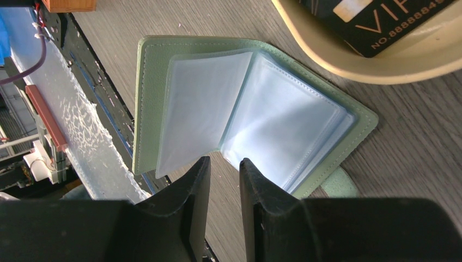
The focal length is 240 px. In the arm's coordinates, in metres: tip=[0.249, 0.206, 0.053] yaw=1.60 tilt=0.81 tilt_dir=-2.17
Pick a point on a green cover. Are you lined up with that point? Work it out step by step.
Green cover: at (158, 47)
Spot straight below the gripper: (255, 142)
Gap right in the picture ≈ -0.010 m
Gap up in the picture ≈ 0.070 m
Picture right, in the arm's axes = (cos(yaw), sin(yaw)) = (cos(1.60), sin(1.60)) = (-0.029, 1.000)
Picture up, in the arm's axes = (-sin(yaw), cos(yaw)) = (-1.000, -0.029)
Move = gap right × picture right + gap up × picture up = -0.010 × (-0.029, 1.000) + 0.070 × (-1.000, -0.029) = (-0.070, -0.012) m
Target = tip + move = (0.249, 0.206) + (-0.070, -0.012) = (0.179, 0.194) m
Length of the move = √((-0.070)² + (-0.012)²) = 0.071 m
Lined up (within 0.02 m)? 0.071 ≥ 0.02, so no
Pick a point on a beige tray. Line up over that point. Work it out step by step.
Beige tray: at (430, 41)
Spot straight below the gripper: (255, 142)
Gap right in the picture ≈ 0.082 m
Gap up in the picture ≈ 0.074 m
Picture right, in the arm's axes = (cos(yaw), sin(yaw)) = (cos(1.60), sin(1.60)) = (-0.029, 1.000)
Picture up, in the arm's axes = (-sin(yaw), cos(yaw)) = (-1.000, -0.029)
Move = gap right × picture right + gap up × picture up = 0.082 × (-0.029, 1.000) + 0.074 × (-1.000, -0.029) = (-0.076, 0.080) m
Target = tip + move = (0.249, 0.206) + (-0.076, 0.080) = (0.173, 0.286) m
Length of the move = √((-0.076)² + 0.080²) = 0.110 m
Lined up to begin with (within 0.02 m)? 0.110 ≥ 0.02, so no
